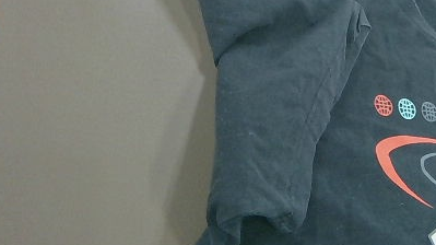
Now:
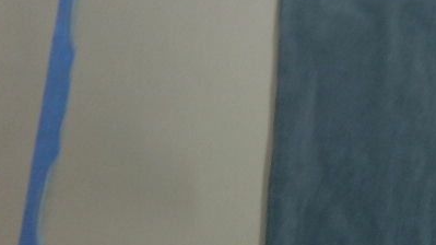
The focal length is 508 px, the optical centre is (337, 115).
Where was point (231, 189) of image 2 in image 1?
out of view
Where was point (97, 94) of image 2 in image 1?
out of view
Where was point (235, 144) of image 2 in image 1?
out of view
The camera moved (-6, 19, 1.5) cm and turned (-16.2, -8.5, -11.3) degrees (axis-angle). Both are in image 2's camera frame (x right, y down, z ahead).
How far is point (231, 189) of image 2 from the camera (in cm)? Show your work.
In image 1: out of view, so can't triangulate
Depth by eye: about 24.1 cm
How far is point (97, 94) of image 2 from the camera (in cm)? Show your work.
In image 1: out of view, so can't triangulate
Depth by eye: about 22.3 cm
